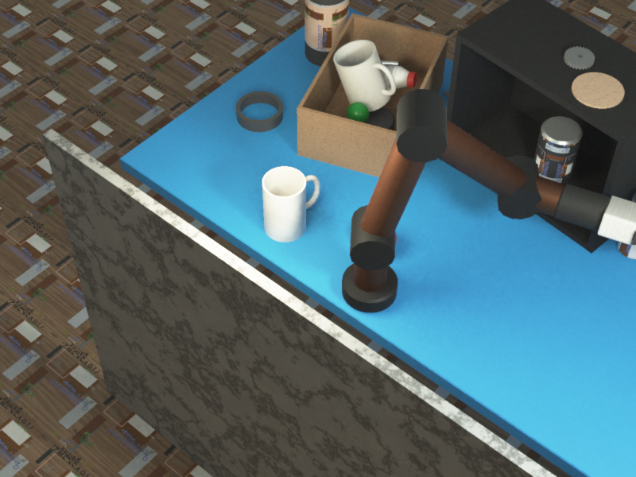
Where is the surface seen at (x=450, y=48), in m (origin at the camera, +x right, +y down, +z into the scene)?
(0.401, -0.574, 3.303)

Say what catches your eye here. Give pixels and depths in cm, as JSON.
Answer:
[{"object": "ball", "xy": [358, 112], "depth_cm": 205.1}, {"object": "can", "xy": [558, 148], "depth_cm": 194.3}]

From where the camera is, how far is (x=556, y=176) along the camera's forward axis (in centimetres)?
199.4

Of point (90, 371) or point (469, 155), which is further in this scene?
point (90, 371)

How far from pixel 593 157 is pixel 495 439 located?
762 mm

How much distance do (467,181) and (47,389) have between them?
110.6 centimetres

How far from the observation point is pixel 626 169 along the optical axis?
180.0 cm

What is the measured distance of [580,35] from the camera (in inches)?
74.25

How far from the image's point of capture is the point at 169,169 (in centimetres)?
205.3

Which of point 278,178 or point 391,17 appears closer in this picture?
point 278,178

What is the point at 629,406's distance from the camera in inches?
67.65

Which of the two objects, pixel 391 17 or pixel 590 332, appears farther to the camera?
pixel 391 17

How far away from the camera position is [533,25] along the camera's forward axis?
1904mm

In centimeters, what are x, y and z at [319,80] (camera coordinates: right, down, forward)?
(0.4, -29.8, 206.0)

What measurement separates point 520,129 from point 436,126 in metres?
0.637

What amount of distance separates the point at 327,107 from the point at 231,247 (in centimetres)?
71.8

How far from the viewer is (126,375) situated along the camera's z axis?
2340 mm

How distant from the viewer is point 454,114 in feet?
6.637
